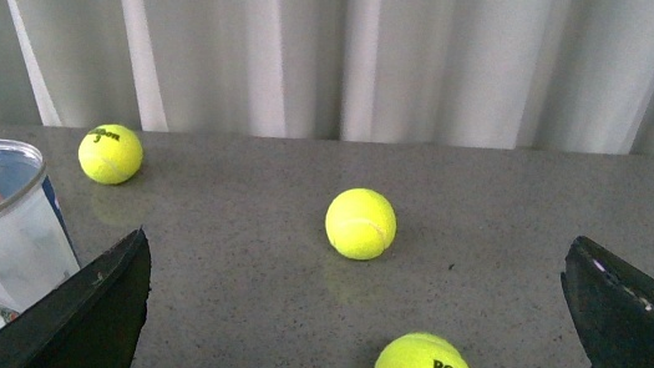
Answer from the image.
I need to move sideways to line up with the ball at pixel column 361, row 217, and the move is 40mm right.
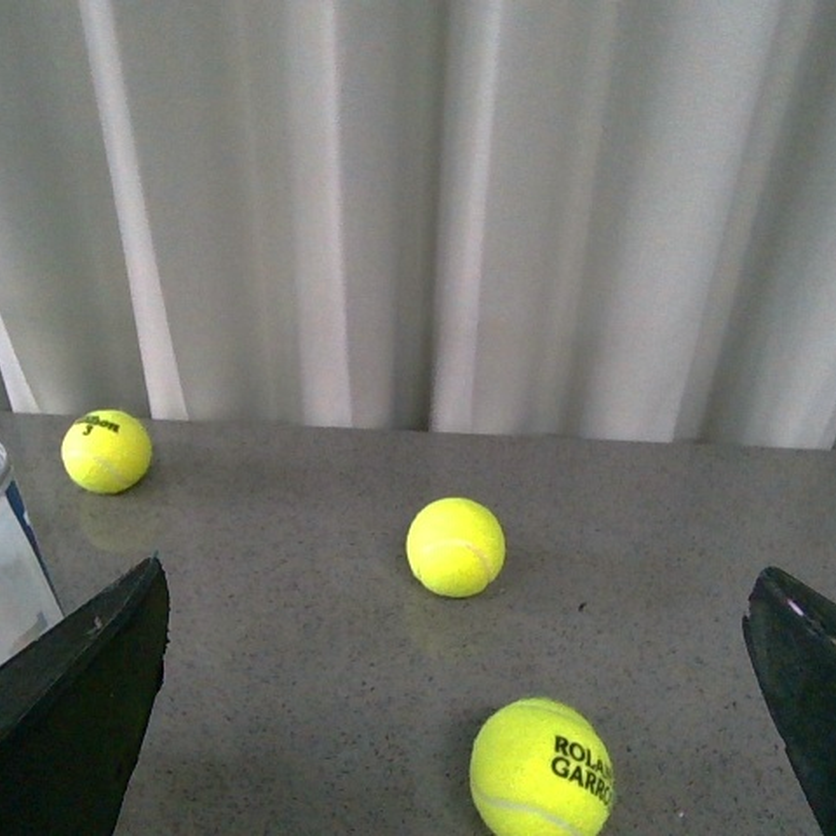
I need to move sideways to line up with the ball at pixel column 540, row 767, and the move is 59mm right.
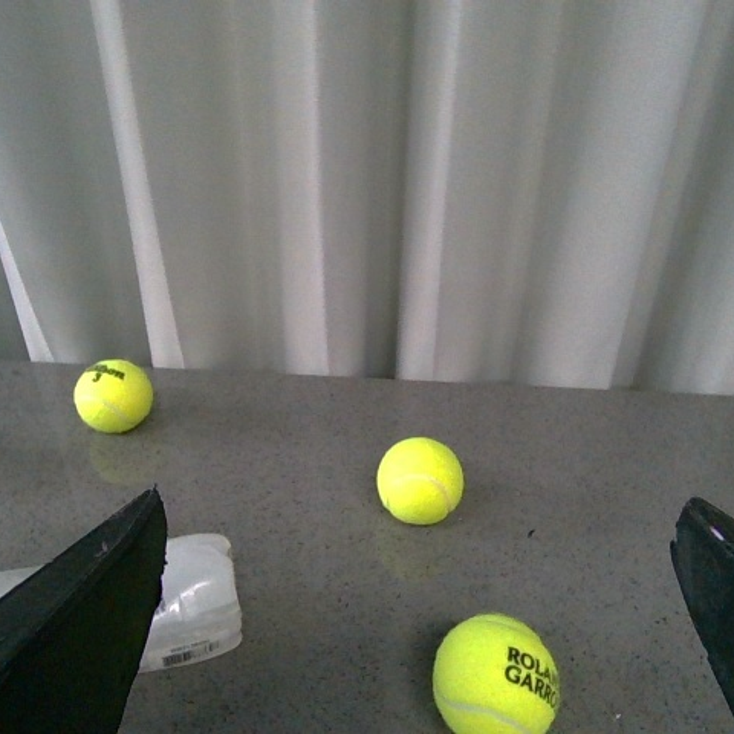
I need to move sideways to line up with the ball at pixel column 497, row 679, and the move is 61mm right.
